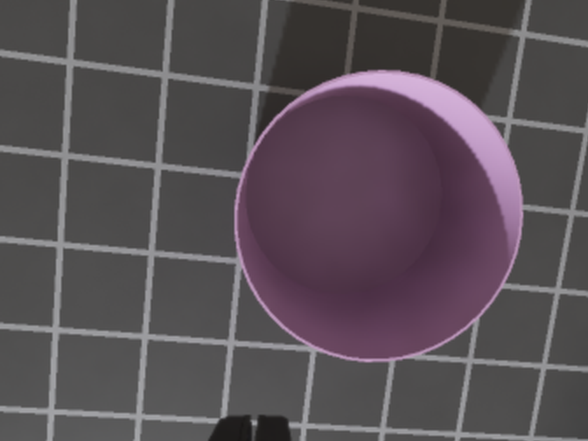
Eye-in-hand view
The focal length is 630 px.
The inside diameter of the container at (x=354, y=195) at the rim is 12.2cm.
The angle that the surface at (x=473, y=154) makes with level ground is 88°.
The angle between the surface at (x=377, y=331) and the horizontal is 88°.
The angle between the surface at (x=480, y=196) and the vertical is 2°.
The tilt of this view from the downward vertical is 9°.
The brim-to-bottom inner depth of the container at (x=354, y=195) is 10.4cm.
